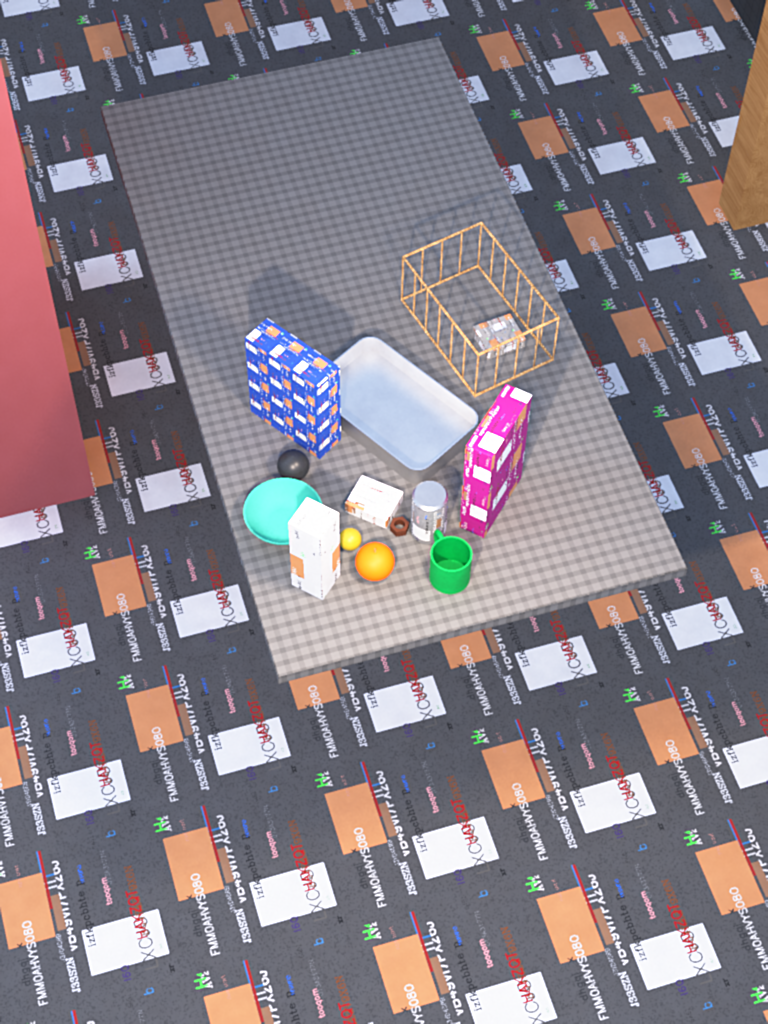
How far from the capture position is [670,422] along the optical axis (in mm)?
4694

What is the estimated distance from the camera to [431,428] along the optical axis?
141.05 inches

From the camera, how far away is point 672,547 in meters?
3.440

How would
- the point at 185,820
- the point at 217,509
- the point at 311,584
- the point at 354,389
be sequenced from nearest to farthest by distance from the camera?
1. the point at 311,584
2. the point at 354,389
3. the point at 185,820
4. the point at 217,509

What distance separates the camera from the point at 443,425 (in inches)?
141.22

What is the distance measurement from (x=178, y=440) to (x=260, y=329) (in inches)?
49.89

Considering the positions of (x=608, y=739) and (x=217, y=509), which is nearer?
(x=608, y=739)

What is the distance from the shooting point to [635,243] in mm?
5029

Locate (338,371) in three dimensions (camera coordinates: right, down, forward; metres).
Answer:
(-0.084, -0.260, 3.385)

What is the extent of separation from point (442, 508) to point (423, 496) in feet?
0.135

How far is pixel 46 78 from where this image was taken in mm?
5359

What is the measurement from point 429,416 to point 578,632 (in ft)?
3.161

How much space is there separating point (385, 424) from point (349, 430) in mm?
76

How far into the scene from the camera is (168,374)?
4.763 meters

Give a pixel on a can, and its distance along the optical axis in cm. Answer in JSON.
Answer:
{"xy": [428, 511], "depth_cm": 334.1}

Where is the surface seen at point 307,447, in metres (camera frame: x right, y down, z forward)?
(-0.148, -0.125, 3.543)

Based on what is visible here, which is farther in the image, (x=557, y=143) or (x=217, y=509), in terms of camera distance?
(x=557, y=143)

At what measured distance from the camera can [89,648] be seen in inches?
169.78
